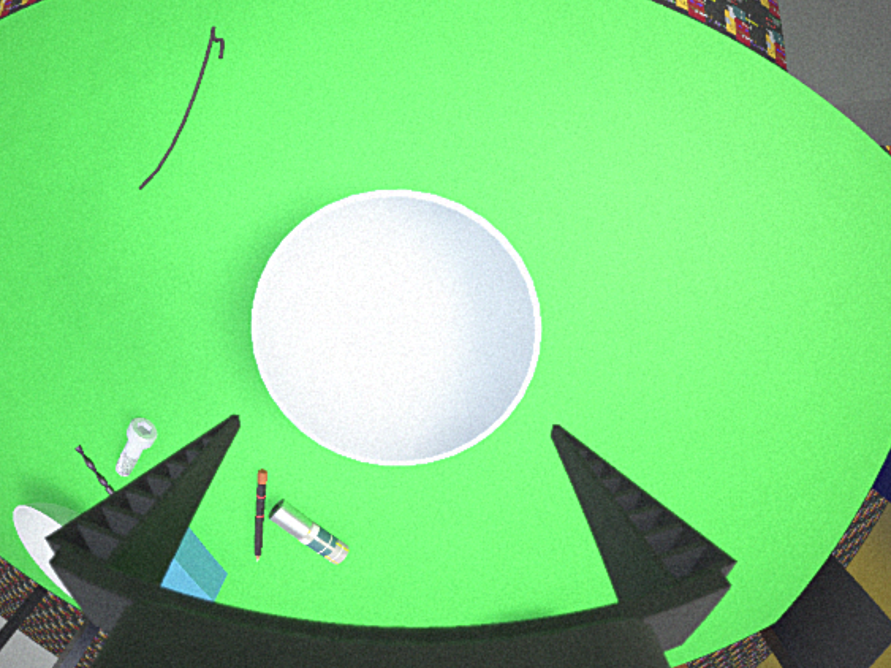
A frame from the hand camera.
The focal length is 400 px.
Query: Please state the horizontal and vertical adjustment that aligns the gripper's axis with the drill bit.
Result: left by 299 mm, down by 165 mm
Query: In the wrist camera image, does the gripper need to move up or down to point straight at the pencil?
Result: down
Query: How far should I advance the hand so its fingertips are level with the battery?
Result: around 108 mm
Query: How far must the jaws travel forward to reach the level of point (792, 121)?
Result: around 127 mm
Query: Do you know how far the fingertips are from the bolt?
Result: around 250 mm
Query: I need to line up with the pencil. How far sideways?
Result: left by 112 mm
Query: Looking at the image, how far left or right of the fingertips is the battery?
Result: left by 70 mm
